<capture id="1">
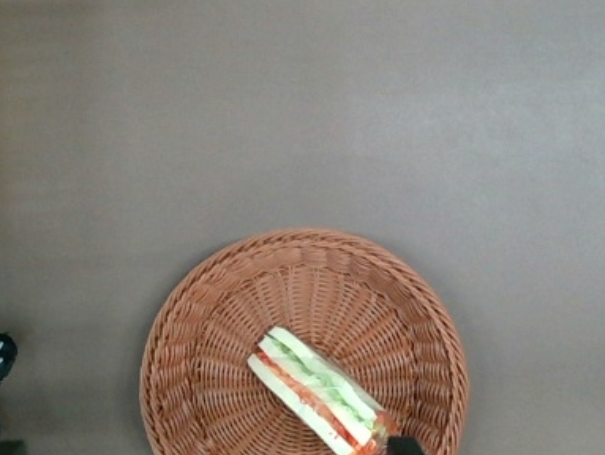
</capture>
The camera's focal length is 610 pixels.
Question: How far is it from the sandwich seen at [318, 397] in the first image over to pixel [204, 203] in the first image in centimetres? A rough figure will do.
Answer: 22

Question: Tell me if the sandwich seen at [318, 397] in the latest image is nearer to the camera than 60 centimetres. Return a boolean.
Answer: True

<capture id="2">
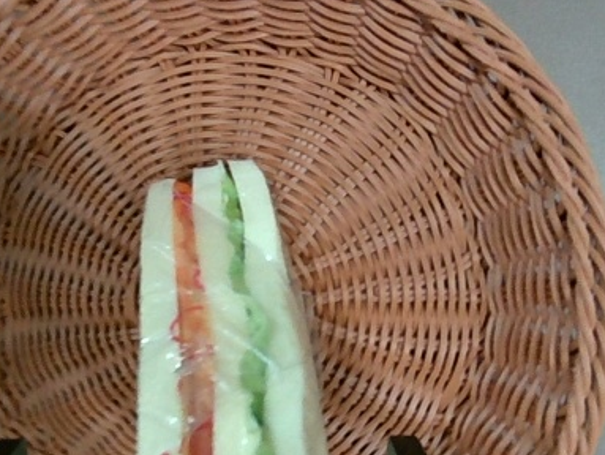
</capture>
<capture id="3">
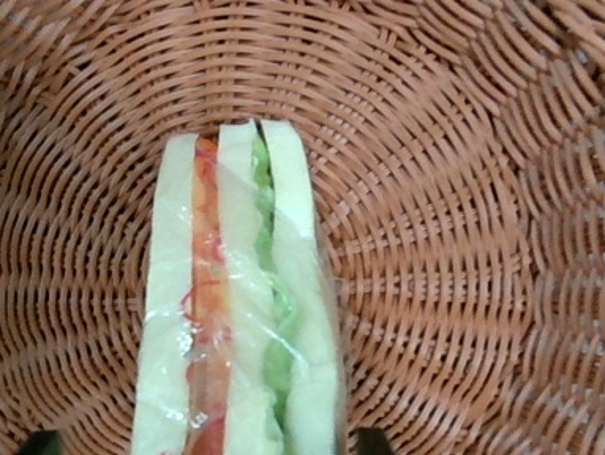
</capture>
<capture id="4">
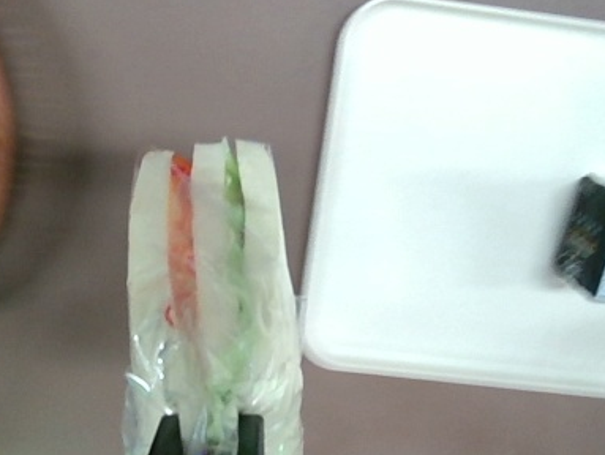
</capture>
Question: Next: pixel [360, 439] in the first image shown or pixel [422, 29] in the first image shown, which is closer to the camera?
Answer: pixel [360, 439] in the first image shown

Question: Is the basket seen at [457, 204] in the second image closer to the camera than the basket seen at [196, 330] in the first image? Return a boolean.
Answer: True

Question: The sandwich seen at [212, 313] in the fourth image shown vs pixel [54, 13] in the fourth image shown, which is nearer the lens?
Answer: sandwich seen at [212, 313] in the fourth image shown

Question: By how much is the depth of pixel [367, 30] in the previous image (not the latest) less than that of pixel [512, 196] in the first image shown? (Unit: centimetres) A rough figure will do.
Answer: 37

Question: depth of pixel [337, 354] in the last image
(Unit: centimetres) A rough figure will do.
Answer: 47

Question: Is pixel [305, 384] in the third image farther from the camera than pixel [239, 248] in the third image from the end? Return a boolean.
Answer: False

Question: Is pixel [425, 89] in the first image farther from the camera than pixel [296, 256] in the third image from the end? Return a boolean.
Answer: True

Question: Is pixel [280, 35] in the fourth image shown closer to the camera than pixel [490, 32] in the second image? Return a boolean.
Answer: False

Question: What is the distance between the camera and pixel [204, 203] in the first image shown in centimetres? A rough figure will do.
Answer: 59

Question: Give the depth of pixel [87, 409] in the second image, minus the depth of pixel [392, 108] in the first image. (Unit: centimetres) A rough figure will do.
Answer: -32

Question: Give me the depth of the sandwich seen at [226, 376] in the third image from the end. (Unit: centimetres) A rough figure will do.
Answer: 17

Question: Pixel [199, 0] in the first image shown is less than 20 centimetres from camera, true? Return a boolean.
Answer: False

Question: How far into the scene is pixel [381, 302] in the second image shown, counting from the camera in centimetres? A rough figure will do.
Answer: 26

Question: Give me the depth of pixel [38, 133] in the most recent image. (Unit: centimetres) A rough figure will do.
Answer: 41

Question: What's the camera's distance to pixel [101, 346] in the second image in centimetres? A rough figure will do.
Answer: 27

